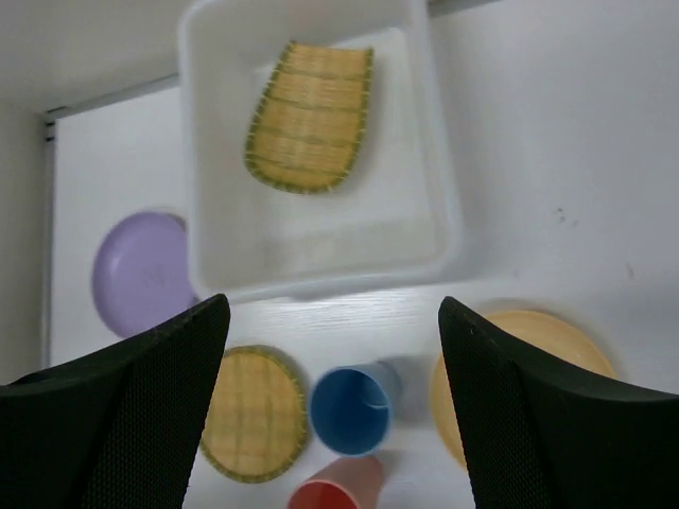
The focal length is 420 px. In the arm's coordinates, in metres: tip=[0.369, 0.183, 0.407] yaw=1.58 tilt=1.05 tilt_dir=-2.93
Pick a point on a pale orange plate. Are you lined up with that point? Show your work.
Pale orange plate: pixel (547, 333)
Going straight down, the gripper lands at: (448, 310)
Gap right in the image: about 0.110 m
Gap up in the image: about -0.025 m
Image right, in the arm's axes = (cos(yaw), sin(yaw)) = (cos(1.58), sin(1.58)) = (-0.009, 1.000)
Image up, in the arm's axes = (-sin(yaw), cos(yaw)) = (-1.000, -0.009)
Move = gap right * image right + gap up * image up = 0.110 * (-0.009, 1.000) + (-0.025) * (-1.000, -0.009) = (0.024, 0.110) m
New position = tip + move = (0.369, 0.183) + (0.024, 0.110) = (0.393, 0.293) m
Distance to move = sqrt(0.024^2 + 0.110^2) = 0.113 m
Lined up (within 0.02 m)? 0.113 >= 0.02, so no
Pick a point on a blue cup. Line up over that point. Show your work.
Blue cup: pixel (354, 398)
Going straight down, the gripper lands at: (448, 310)
Gap right in the image: about -0.108 m
Gap up in the image: about -0.104 m
Image right, in the arm's axes = (cos(yaw), sin(yaw)) = (cos(1.58), sin(1.58)) = (-0.009, 1.000)
Image up, in the arm's axes = (-sin(yaw), cos(yaw)) = (-1.000, -0.009)
Move = gap right * image right + gap up * image up = -0.108 * (-0.009, 1.000) + (-0.104) * (-1.000, -0.009) = (0.105, -0.107) m
New position = tip + move = (0.369, 0.183) + (0.105, -0.107) = (0.474, 0.076) m
Distance to move = sqrt(0.105^2 + (-0.107)^2) = 0.150 m
Lined up already (within 0.02 m)? 0.150 >= 0.02, so no
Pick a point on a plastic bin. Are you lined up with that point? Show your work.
Plastic bin: pixel (387, 230)
Going straight down, the gripper lands at: (448, 310)
Gap right in the image: about -0.075 m
Gap up in the image: about 0.104 m
Image right, in the arm's axes = (cos(yaw), sin(yaw)) = (cos(1.58), sin(1.58)) = (-0.009, 1.000)
Image up, in the arm's axes = (-sin(yaw), cos(yaw)) = (-1.000, -0.009)
Move = gap right * image right + gap up * image up = -0.075 * (-0.009, 1.000) + 0.104 * (-1.000, -0.009) = (-0.103, -0.076) m
New position = tip + move = (0.369, 0.183) + (-0.103, -0.076) = (0.266, 0.107) m
Distance to move = sqrt((-0.103)^2 + (-0.076)^2) = 0.128 m
Lined up (within 0.02 m)? 0.128 >= 0.02, so no
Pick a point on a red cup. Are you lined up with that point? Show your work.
Red cup: pixel (350, 483)
Going straight down, the gripper lands at: (448, 310)
Gap right in the image: about -0.090 m
Gap up in the image: about -0.173 m
Image right, in the arm's axes = (cos(yaw), sin(yaw)) = (cos(1.58), sin(1.58)) = (-0.009, 1.000)
Image up, in the arm's axes = (-sin(yaw), cos(yaw)) = (-1.000, -0.009)
Move = gap right * image right + gap up * image up = -0.090 * (-0.009, 1.000) + (-0.173) * (-1.000, -0.009) = (0.174, -0.088) m
New position = tip + move = (0.369, 0.183) + (0.174, -0.088) = (0.543, 0.095) m
Distance to move = sqrt(0.174^2 + (-0.088)^2) = 0.195 m
Lined up (within 0.02 m)? 0.195 >= 0.02, so no
